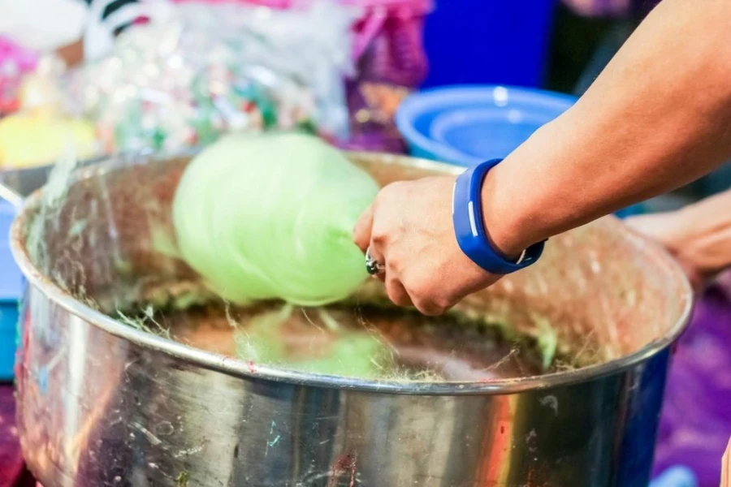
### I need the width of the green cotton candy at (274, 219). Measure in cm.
My estimate is 15.3 cm.

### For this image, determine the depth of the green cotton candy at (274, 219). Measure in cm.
It's 110.1 cm away.

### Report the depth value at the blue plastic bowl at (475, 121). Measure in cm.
About 167.9 cm.

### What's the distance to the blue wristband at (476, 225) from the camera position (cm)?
Its depth is about 85.3 cm.

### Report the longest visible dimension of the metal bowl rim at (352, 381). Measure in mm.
About 437 mm.

